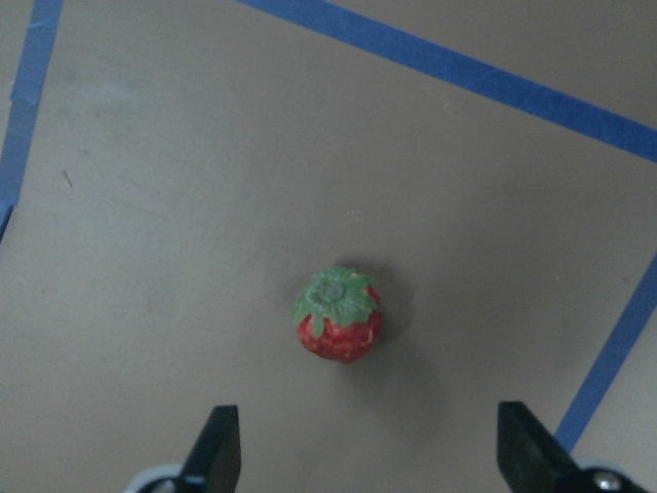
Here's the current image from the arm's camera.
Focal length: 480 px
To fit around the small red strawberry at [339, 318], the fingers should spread 3.0 cm.
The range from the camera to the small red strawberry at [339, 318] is 15.5 cm.
